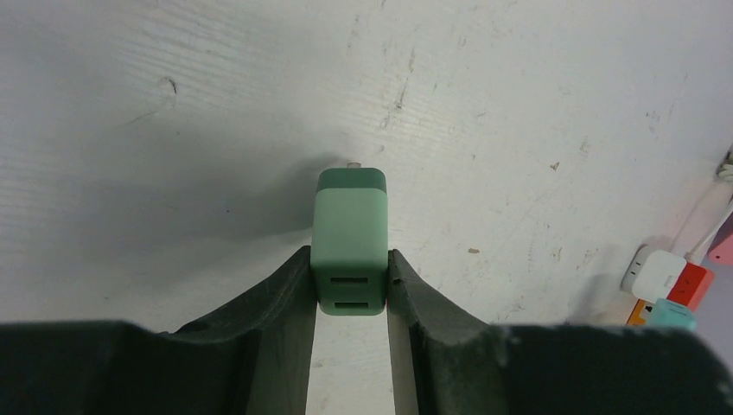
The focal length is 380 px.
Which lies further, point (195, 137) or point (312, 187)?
point (312, 187)

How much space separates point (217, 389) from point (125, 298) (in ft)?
0.357

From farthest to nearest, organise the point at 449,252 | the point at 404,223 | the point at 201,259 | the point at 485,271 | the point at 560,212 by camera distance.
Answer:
the point at 560,212, the point at 485,271, the point at 449,252, the point at 404,223, the point at 201,259

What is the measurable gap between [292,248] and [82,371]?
0.141 metres

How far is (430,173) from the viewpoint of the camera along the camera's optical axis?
0.672 feet

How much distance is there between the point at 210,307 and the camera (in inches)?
6.25

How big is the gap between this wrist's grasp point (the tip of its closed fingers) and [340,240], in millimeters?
24

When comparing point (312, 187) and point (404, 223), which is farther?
point (404, 223)

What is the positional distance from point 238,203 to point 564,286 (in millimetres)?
337

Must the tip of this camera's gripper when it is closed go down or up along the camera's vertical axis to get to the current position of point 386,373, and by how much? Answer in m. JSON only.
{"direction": "down", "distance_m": 0.090}

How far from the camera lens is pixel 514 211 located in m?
0.267

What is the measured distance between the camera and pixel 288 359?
0.278 feet

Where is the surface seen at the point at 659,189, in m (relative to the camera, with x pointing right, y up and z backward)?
(0.338, 0.026, -0.424)

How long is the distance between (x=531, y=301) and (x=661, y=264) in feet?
0.774

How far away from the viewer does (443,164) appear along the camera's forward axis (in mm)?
209

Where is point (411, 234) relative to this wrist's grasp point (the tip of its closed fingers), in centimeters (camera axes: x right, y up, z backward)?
(3.2, 0.4, -6.4)

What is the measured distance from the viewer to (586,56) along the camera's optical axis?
25.0 cm

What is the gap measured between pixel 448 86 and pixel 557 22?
0.094 metres

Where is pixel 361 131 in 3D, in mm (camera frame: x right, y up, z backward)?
(-1, 36, -170)

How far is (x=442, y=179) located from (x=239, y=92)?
12.1 centimetres

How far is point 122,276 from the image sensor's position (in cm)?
13.5

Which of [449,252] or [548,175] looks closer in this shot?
[449,252]

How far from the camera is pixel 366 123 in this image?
171 millimetres

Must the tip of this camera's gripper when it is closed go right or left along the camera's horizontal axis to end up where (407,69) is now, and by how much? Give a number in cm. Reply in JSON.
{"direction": "right", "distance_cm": 2.5}

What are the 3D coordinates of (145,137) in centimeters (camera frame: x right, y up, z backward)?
(-7.3, 2.5, -12.4)

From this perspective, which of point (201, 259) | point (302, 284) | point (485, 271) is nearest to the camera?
point (302, 284)

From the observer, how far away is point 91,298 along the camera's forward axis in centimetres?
13.1
